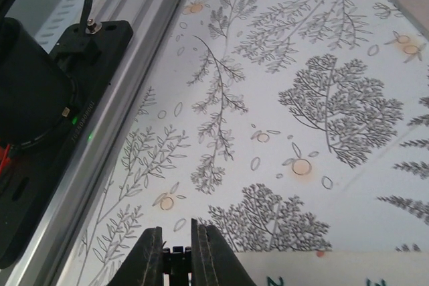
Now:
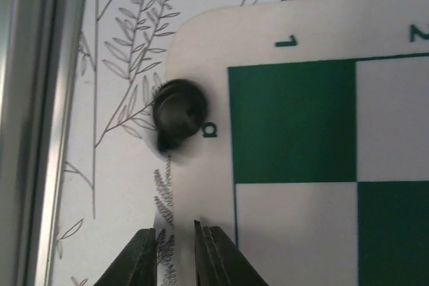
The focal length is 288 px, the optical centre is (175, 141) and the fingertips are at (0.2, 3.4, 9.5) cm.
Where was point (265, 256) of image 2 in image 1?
out of view
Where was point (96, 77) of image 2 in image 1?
[86, 258]
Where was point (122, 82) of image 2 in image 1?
[99, 263]
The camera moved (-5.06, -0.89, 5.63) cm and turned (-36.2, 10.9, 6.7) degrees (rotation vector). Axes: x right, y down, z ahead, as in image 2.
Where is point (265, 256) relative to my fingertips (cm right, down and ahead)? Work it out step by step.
Match in image 1: out of view, so can't triangulate
Estimated depth ≈ 9.4 cm
Right of the camera = (x - centre x) × depth / focal length = (265 - 175) × 9.4 / 288 = 2.9 cm
Down from the camera = (y - centre y) × depth / focal length = (256 - 141) × 9.4 / 288 = 3.8 cm
Offset = (right, down, depth) - fingertips = (2.9, 3.8, 9.4) - (0.2, 3.4, 9.5) = (2.7, 0.4, -0.1) cm
Between the fingers? maybe
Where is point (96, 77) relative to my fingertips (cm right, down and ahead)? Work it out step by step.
Match in image 1: (86, 258)
Lens distortion: small
With the camera's turn undone = (86, 258) rotated by (36.2, -10.9, -6.7) degrees = (31, 83)
Shift in x = 31 - 96 = -65 px
Pixels from centre = 31 - 175 = -144 px
Depth = (focal length × move right - pixels from centre × move ahead) / shift = (288 × (-5.06) - (-144) × 5.63) / (-65) = (-1457.28 - (-810.72)) / (-65) = -646.56 / (-65) = 9.9 cm
Right of the camera = (x - centre x) × depth / focal length = (96 - 175) × 9.9 / 288 = -2.7 cm
Down from the camera = (y - centre y) × depth / focal length = (77 - 141) × 9.9 / 288 = -2.2 cm
Offset = (right, down, depth) - fingertips = (-2.7, -2.2, 9.9) - (0.2, 3.4, 9.5) = (-2.9, -5.6, 0.4) cm
Between the fingers? no
